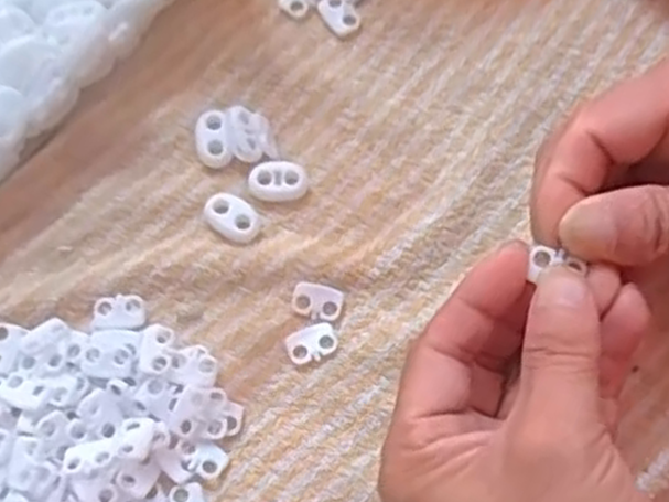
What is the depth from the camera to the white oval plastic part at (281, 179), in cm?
32.9
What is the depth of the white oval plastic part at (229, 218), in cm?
32.4
